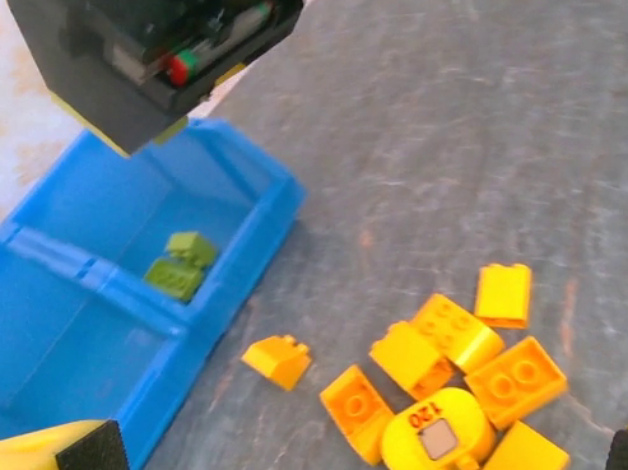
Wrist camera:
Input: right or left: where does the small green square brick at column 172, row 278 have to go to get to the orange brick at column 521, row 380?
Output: right
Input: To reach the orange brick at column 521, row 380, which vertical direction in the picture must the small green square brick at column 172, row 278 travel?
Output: down
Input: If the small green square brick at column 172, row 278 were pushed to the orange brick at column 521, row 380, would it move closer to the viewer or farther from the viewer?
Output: closer
